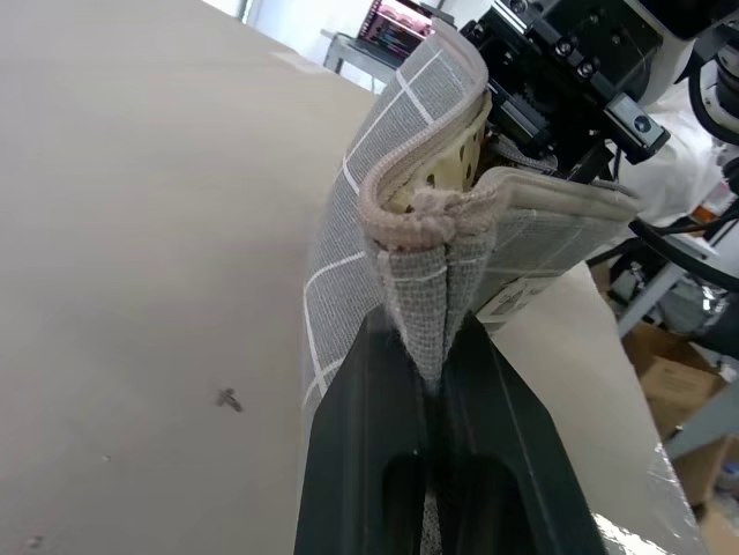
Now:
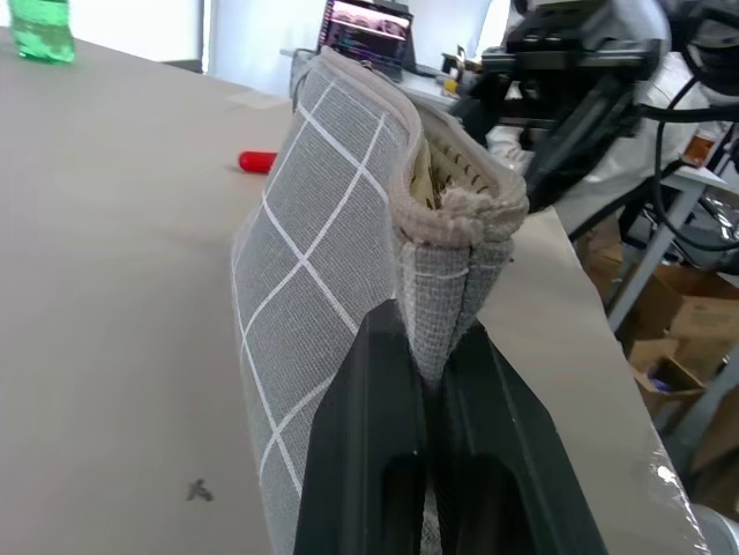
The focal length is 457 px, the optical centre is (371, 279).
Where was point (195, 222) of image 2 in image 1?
[236, 152]
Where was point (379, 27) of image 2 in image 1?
[421, 30]
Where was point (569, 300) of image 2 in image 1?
[586, 317]
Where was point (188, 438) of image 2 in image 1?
[221, 347]
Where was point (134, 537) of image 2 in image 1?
[160, 428]
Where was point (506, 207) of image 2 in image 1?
on the gripper
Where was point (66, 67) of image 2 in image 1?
out of view
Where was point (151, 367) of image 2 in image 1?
[186, 271]
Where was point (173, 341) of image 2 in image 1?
[210, 253]
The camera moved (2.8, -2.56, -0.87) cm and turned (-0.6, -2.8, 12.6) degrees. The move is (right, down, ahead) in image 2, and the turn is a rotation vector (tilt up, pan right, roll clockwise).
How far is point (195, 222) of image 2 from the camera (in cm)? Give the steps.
In image 1: (236, 152)
Lens distortion: small
Corrected for the turn = (236, 152) rotated by (0.6, 2.8, -12.6) degrees = (235, 178)
Shift in y = 178 − 222 = -44 px
Pixels from centre = 178 − 279 = -101 px
Depth = (focal length × move down − pixels from centre × move ahead) ÷ shift = (457 × (-2.56) − (-101) × (-0.87)) ÷ (-44) = (-1169.92 − 87.87) ÷ (-44) = -1257.79 ÷ (-44) = 28.6 cm
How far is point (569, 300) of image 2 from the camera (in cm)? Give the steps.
In image 1: (586, 317)
Lens distortion: small
Corrected for the turn = (586, 317) rotated by (0.6, 2.8, -12.6) degrees = (616, 262)
Shift in x = 616 − 569 = 47 px
Pixels from centre = 616 − 371 = 245 px
Depth = (focal length × move right − pixels from centre × move ahead) ÷ shift = (457 × 2.8 − 245 × (-0.87)) ÷ 47 = (1279.6 − (-213.15)) ÷ 47 = 1492.75 ÷ 47 = 31.8 cm
